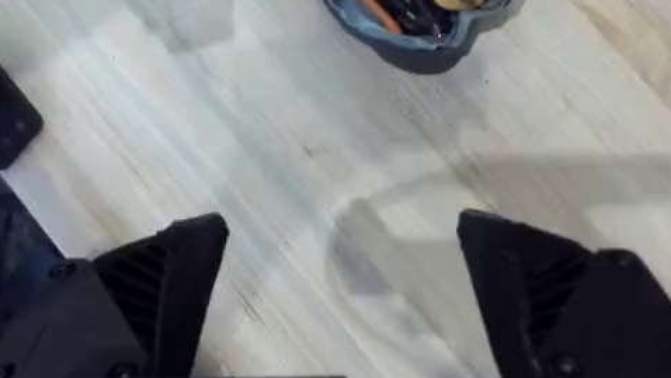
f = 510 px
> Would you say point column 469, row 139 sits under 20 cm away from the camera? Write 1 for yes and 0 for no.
0
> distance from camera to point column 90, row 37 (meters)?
0.440 m
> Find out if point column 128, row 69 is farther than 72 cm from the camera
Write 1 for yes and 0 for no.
0
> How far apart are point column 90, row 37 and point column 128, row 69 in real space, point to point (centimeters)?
4.5 cm
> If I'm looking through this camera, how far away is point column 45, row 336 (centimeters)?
12.0 cm
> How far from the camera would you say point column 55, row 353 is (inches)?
4.5 in
